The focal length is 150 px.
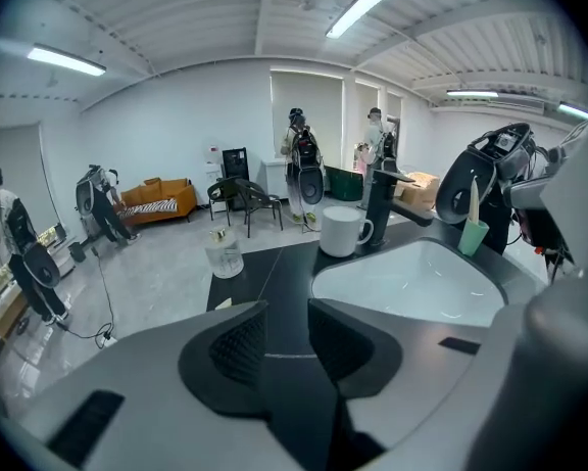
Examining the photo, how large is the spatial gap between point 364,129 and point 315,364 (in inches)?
160.19

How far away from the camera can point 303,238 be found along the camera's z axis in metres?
1.806

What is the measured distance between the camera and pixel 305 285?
0.912 ft

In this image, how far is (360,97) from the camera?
2.499 metres

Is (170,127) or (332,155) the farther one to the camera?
(332,155)

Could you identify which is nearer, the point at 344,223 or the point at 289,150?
the point at 344,223

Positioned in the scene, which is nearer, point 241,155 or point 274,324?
point 274,324

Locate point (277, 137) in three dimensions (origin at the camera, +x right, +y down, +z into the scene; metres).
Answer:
(-0.299, -1.832, 2.536)

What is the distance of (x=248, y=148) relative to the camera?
2.427 meters

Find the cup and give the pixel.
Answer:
(473, 237)

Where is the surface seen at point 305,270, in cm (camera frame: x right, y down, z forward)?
(2.4, 7.1, 31.1)

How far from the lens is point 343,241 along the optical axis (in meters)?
0.312

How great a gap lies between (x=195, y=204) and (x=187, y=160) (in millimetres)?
814

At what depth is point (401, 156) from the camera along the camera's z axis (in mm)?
3394

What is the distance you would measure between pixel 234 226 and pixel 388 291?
2.072m

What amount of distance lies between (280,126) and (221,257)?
3.015 m

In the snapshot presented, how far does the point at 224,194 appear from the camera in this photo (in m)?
1.952

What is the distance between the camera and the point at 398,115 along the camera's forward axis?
9.539 feet
